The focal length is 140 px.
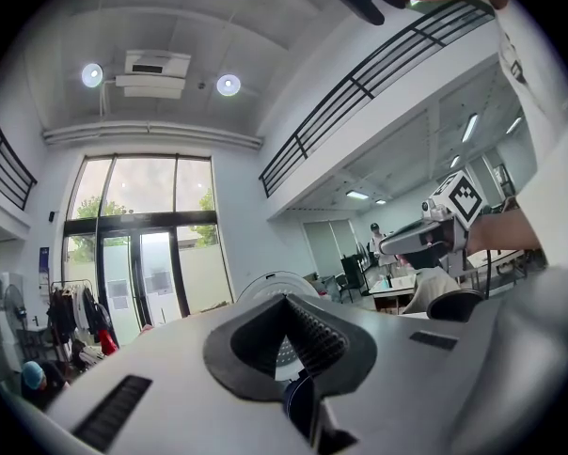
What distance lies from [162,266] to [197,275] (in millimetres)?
726

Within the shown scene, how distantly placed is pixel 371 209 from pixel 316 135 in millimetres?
4996

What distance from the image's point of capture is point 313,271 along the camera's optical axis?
3953 mm

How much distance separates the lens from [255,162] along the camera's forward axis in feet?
13.582

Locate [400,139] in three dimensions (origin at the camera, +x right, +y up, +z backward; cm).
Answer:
(220.0, 166.1, -197.7)

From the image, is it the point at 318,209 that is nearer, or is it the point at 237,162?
the point at 237,162

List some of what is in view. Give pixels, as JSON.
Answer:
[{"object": "black railing", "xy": [382, 68]}]

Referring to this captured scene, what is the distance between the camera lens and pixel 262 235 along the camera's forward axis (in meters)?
3.421

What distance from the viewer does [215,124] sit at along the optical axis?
10.905 feet

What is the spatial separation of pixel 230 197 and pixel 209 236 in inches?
41.37

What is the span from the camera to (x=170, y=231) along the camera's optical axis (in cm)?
245.7

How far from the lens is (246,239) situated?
10.355 ft

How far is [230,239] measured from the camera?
2.956 metres

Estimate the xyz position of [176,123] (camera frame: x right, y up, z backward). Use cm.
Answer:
(-257.4, 247.9, -243.2)

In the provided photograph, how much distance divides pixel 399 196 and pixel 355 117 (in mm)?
5167

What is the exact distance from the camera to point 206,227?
9.801ft

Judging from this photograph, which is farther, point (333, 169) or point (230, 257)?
point (230, 257)

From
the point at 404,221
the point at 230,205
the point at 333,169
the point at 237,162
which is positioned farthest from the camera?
the point at 404,221
